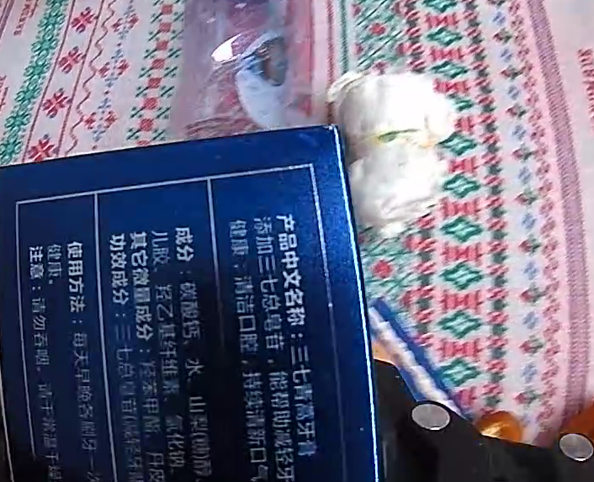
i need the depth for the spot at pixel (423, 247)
~196mm
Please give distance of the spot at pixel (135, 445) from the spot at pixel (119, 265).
~29mm
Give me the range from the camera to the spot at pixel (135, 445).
~73mm
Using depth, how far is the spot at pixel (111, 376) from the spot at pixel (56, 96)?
~216mm
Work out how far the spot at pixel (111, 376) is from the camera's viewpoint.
~74mm
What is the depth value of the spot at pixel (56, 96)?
~242mm
